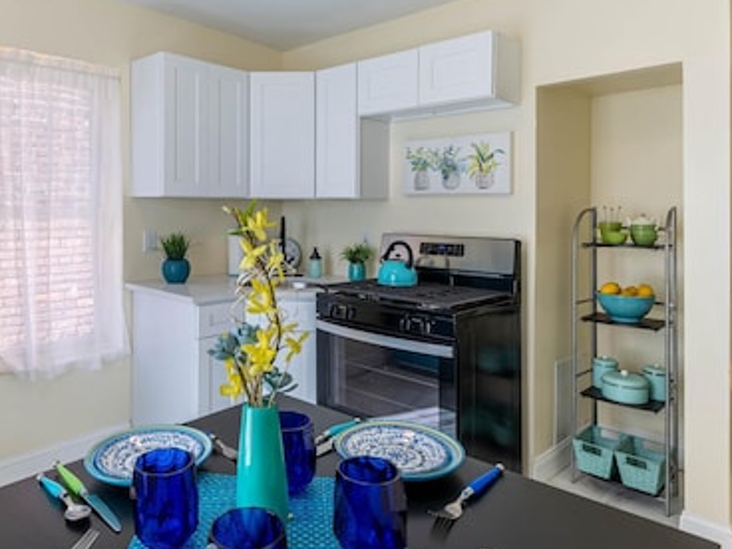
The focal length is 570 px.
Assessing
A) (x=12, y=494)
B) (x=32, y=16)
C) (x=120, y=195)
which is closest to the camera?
(x=12, y=494)

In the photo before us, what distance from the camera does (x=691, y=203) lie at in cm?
247

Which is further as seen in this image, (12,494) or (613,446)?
(613,446)

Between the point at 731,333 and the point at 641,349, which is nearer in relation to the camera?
the point at 731,333

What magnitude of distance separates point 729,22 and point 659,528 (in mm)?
2078

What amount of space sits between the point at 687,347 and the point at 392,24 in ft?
7.09

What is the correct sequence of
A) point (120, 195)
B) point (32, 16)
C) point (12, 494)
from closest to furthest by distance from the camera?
point (12, 494) → point (32, 16) → point (120, 195)

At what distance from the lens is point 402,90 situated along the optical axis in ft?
9.55

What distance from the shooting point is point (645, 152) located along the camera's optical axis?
3.08m

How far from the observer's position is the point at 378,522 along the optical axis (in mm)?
848

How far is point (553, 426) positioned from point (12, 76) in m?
3.15

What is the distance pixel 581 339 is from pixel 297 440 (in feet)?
8.45

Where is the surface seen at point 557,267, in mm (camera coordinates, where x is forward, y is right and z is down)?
(3112, 946, -51)

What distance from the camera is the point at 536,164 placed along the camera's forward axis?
284 centimetres

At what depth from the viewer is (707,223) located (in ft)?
8.00

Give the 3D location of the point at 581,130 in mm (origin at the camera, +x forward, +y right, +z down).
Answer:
(3180, 1111, -777)

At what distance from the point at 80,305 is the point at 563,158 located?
2.57m

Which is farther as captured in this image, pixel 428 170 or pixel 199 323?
pixel 428 170

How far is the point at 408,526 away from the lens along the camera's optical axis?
99cm

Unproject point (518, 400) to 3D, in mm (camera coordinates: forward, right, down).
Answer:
(2918, 688, 584)

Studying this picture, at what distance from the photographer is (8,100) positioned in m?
2.31

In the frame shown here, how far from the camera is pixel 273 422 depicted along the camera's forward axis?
0.88 meters

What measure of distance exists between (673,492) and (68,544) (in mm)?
2800
